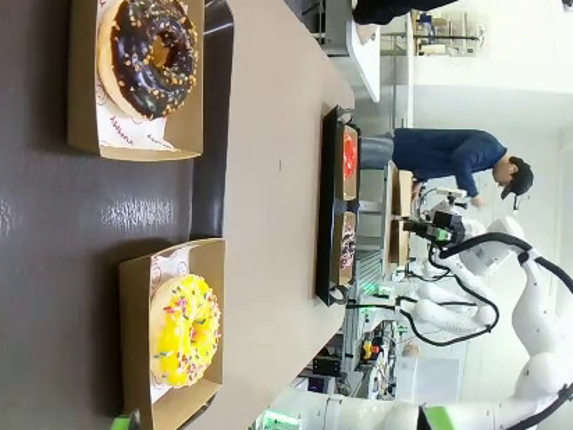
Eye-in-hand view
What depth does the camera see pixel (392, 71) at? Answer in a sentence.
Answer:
Along the camera's viewing axis, pixel (392, 71) is 148.1 inches out.
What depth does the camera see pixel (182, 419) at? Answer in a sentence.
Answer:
Along the camera's viewing axis, pixel (182, 419) is 15.1 inches out.
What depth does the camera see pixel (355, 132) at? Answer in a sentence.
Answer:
Along the camera's viewing axis, pixel (355, 132) is 39.8 inches out.
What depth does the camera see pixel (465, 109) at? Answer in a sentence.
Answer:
Along the camera's viewing axis, pixel (465, 109) is 164.3 inches out.
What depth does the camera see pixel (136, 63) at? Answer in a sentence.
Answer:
Along the camera's viewing axis, pixel (136, 63) is 12.0 inches out.
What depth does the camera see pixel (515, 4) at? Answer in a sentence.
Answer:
Along the camera's viewing axis, pixel (515, 4) is 155.7 inches out.
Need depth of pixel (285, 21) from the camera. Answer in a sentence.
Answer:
By my estimate, pixel (285, 21) is 27.5 inches from the camera.
